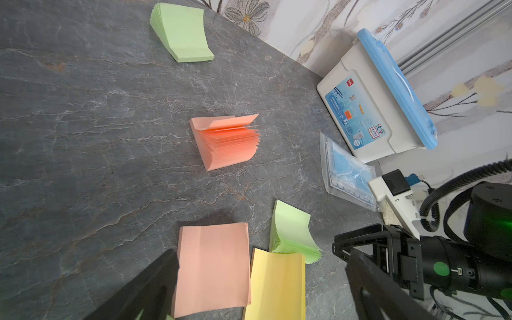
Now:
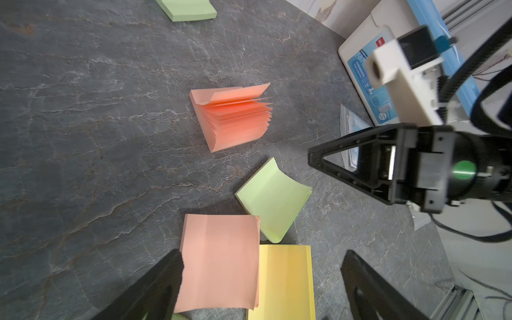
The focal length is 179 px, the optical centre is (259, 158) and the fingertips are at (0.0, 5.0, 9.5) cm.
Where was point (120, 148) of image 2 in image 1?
[129, 165]
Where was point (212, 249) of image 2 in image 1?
[206, 257]
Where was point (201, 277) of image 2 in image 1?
[197, 283]
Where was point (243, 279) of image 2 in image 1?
[235, 281]
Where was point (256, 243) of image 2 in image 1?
[247, 248]
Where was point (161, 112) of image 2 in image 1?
[164, 136]
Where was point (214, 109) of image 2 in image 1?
[211, 134]
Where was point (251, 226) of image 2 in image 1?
[241, 233]
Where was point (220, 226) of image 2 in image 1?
[213, 235]
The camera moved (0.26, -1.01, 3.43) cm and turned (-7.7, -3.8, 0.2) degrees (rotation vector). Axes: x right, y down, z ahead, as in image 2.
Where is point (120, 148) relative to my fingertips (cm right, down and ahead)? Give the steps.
Same point in image 1: (129, 165)
Lens distortion: small
With the camera's turn undone = (129, 165) rotated by (7.7, 3.8, -0.2) degrees = (146, 142)
Shift in x = 146 - 120 = 26 px
Pixels from centre = 146 - 259 = -113 px
Depth = (focal length * move right - pixels from centre * move ahead) / shift = (179 * 0.26 - (-113) * 3.43) / 26 = (46.54 - (-387.59)) / 26 = 434.13 / 26 = 16.7 cm
Right of the camera = (x - centre x) * depth / focal length = (120 - 259) * 16.7 / 179 = -13.0 cm
Down from the camera = (y - centre y) * depth / focal length = (148 - 158) * 16.7 / 179 = -0.9 cm
From the fingertips = (right, down, depth) - fingertips = (-13.0, -0.9, 16.7) - (0.0, 5.0, 9.5) = (-13.0, -5.9, 7.2) cm
If I closed now, would that point be between the fingertips? no
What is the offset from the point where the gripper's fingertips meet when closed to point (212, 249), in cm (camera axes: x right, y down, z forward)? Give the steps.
Same point in image 1: (206, 257)
Lens distortion: small
With the camera's turn undone = (206, 257) rotated by (7.7, 3.8, -0.2) degrees = (222, 226)
Shift in y = 226 - 249 = -23 px
Pixels from centre = 226 - 158 = 68 px
Depth = (focal length * move down - pixels from centre * move ahead) / shift = (179 * (-1.01) - 68 * 3.43) / (-23) = (-180.79 - 233.24) / (-23) = -414.03 / (-23) = 18.0 cm
Right of the camera ~ -4.8 cm
Down from the camera ~ 8.6 cm
From the fingertips = (right, down, depth) - fingertips = (-4.8, 8.6, 18.0) - (0.0, 5.0, 9.5) = (-4.8, 3.6, 8.5) cm
If I closed now, would that point be between the fingertips? no
